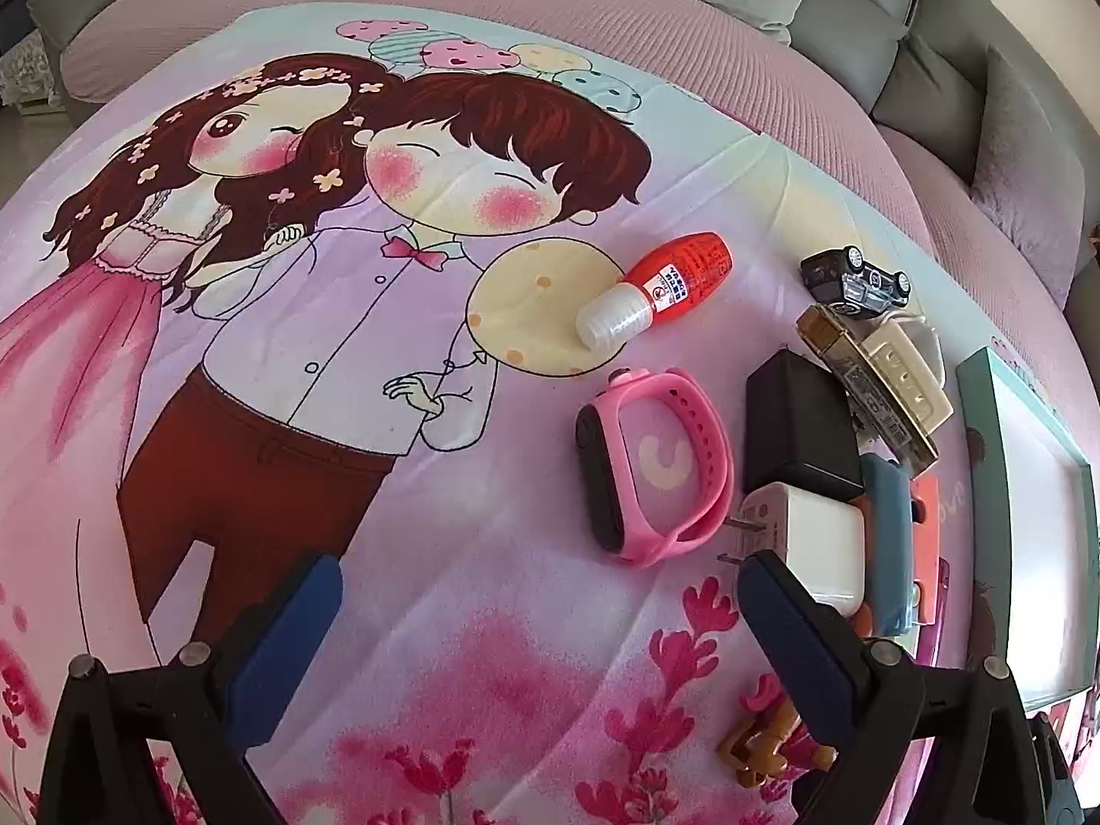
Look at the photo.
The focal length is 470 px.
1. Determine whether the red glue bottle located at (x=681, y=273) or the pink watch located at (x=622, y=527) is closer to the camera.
the pink watch
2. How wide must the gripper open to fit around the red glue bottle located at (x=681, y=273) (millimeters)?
24 millimeters
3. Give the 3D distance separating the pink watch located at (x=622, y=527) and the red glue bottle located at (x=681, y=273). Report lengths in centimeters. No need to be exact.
10 centimeters
